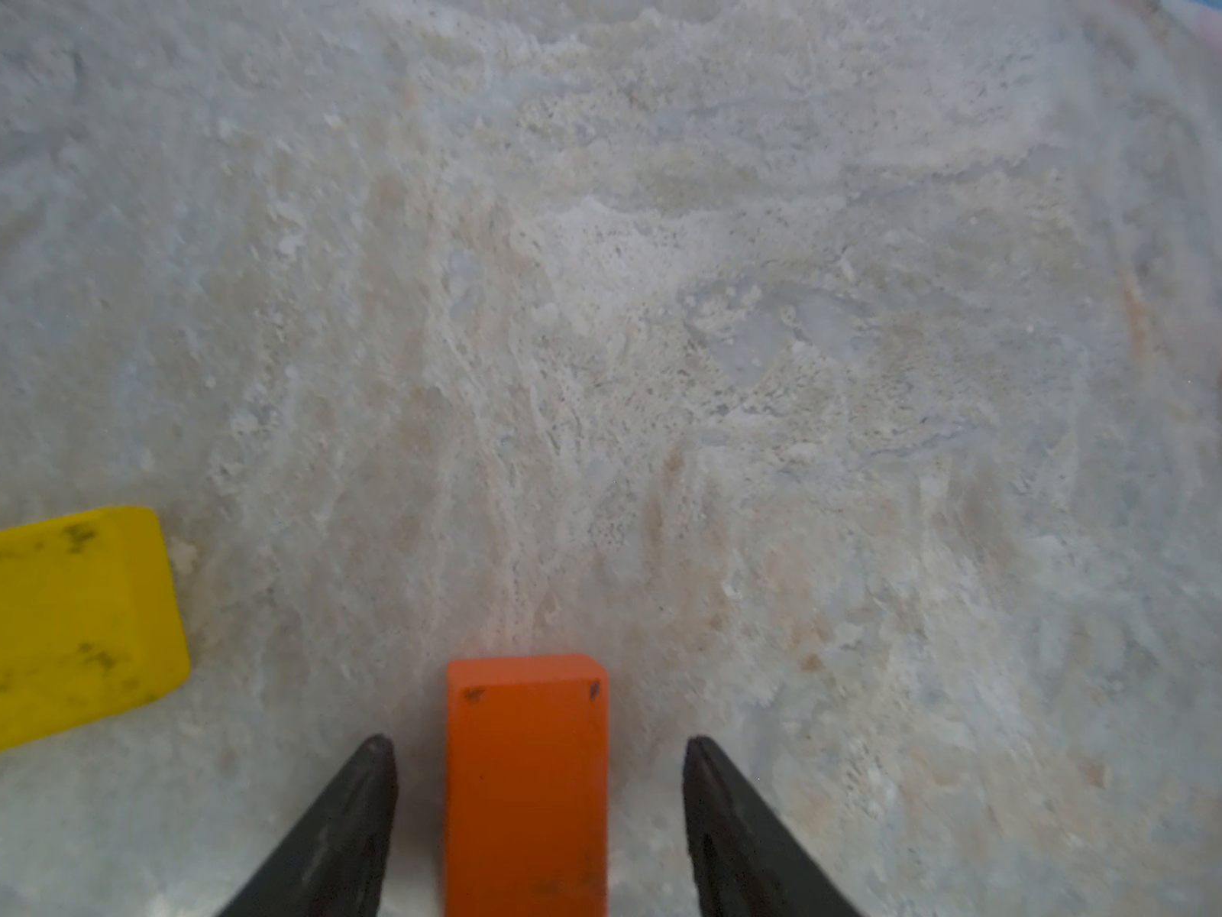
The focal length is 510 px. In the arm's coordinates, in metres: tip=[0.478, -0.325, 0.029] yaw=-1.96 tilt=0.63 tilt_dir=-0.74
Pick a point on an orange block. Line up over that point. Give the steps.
Orange block: pixel (526, 794)
Spot straight below the gripper: (542, 756)
Offset right in the picture ~ -0.005 m
Offset up in the picture ~ -0.004 m
Picture right, in the arm's axes = (cos(yaw), sin(yaw)) = (cos(-1.96), sin(-1.96)) = (-0.379, -0.925)
Picture up, in the arm's axes = (-sin(yaw), cos(yaw)) = (0.925, -0.379)
Move = offset right * picture right + offset up * picture up = -0.005 * (-0.379, -0.925) + (-0.004) * (0.925, -0.379) = (-0.002, 0.006) m
New position = tip + move = (0.478, -0.325) + (-0.002, 0.006) = (0.476, -0.319) m
Distance to move = sqrt((-0.002)**2 + 0.006**2) = 0.006 m
Lined up already (within 0.02 m)? 0.006 < 0.02, so yes
